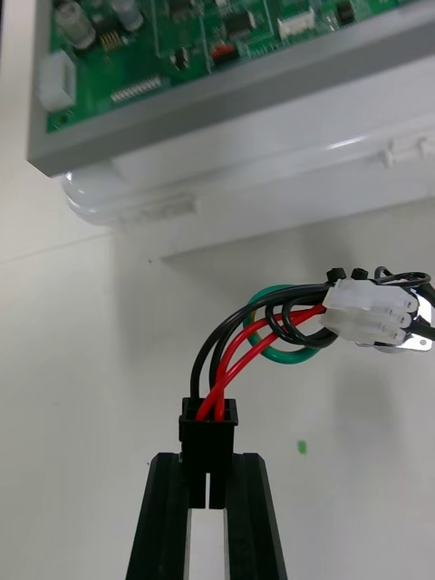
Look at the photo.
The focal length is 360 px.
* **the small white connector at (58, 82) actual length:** 25 mm
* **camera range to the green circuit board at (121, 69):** 151 mm
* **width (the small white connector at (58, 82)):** 15 mm
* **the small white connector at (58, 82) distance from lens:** 146 mm
